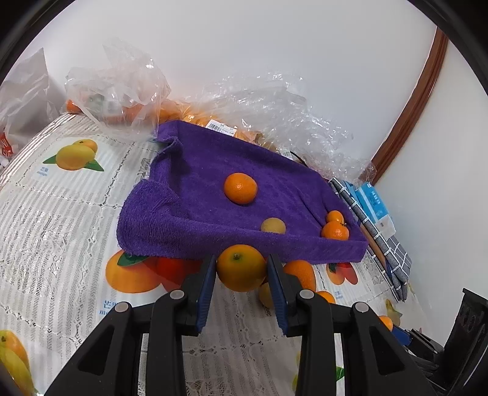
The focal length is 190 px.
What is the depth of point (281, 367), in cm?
10.9
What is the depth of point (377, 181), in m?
0.630
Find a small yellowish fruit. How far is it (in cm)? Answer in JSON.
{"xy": [273, 225], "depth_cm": 19.8}
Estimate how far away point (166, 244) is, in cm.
13.0
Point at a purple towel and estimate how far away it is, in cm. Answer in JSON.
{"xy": [195, 195], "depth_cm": 20.5}
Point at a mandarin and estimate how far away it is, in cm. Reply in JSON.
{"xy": [240, 188], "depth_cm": 21.6}
